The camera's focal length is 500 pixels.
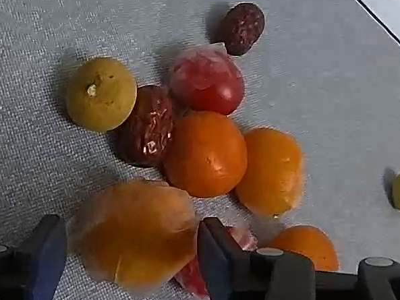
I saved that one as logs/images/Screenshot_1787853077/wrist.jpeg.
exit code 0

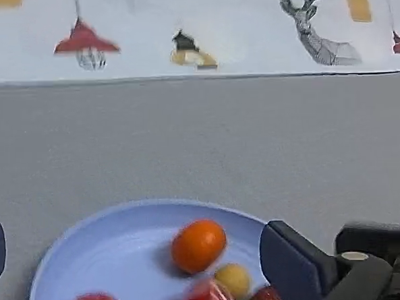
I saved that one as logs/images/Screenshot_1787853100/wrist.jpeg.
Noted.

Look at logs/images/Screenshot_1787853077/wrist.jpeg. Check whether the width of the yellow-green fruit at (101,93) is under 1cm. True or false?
false
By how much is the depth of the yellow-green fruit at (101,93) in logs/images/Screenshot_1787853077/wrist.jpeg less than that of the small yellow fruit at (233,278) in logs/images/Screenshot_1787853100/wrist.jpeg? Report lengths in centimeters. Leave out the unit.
11.3
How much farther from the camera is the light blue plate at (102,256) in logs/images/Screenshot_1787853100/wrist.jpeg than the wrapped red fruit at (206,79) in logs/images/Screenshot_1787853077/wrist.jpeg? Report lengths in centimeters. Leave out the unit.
9.8
